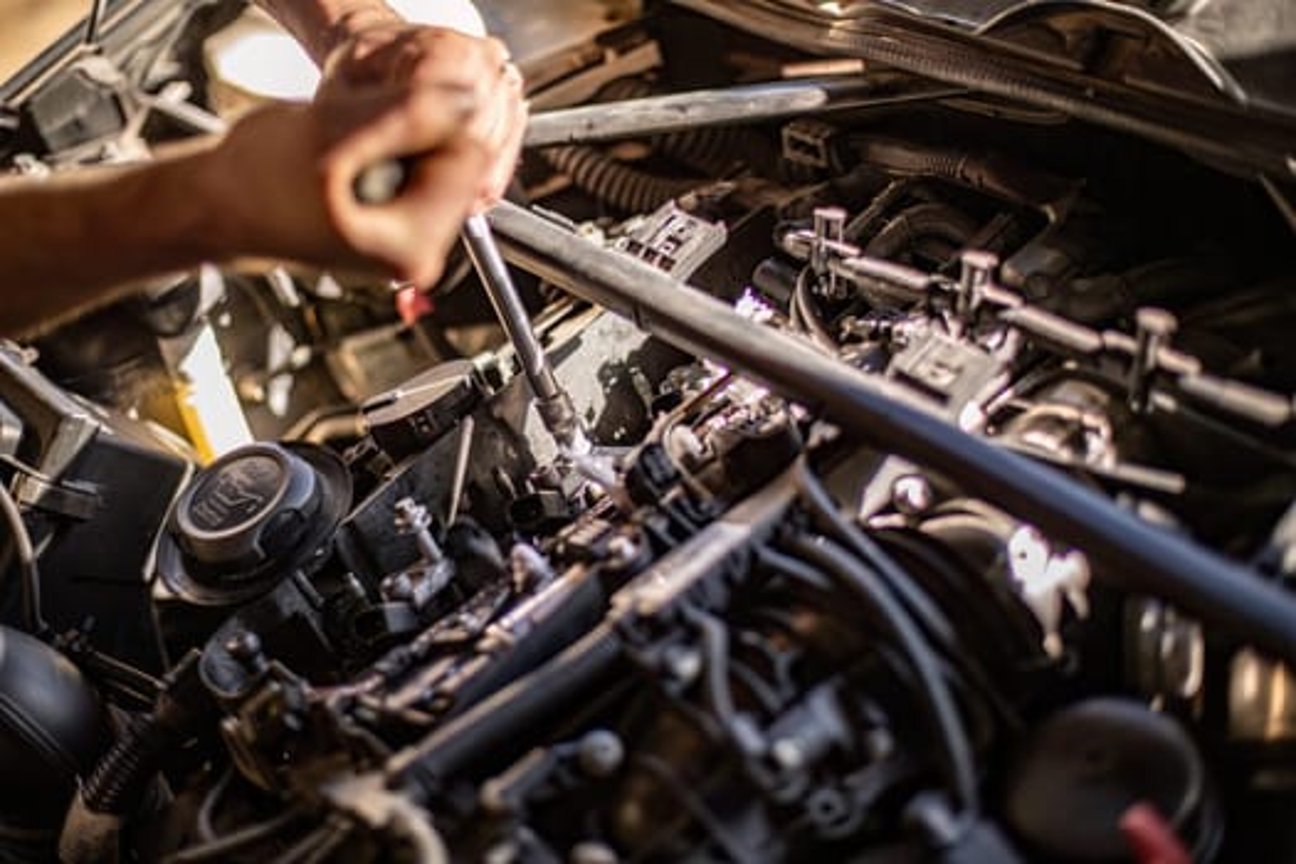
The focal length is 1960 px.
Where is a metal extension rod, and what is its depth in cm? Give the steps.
Pixel: (524, 336)
Endpoints: (467, 218), (581, 452)
Apparent span = √((581 − 467)² + (452 − 218)²) = 260 px
Physical span ≈ 15.2 cm
Depth = focal length × physical span ÷ apparent span = 1960 × 15.2 ÷ 260 = 114.6 cm
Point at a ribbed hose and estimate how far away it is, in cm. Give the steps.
Pixel: (615, 178)
Endpoints: (544, 154), (685, 193)
Apparent span = √((685 − 544)² + (193 − 154)²) = 146 px
Physical span ≈ 10.8 cm
Depth = focal length × physical span ÷ apparent span = 1960 × 10.8 ÷ 146 = 145.0 cm
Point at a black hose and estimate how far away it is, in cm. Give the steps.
Pixel: (914, 655)
Endpoints: (825, 539), (978, 810)
Apparent span = √((978 − 825)² + (810 − 539)²) = 311 px
Physical span ≈ 14.3 cm
Depth = focal length × physical span ÷ apparent span = 1960 × 14.3 ÷ 311 = 90.1 cm
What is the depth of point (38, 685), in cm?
112.5
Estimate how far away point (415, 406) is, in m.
1.192
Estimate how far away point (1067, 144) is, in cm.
116.3
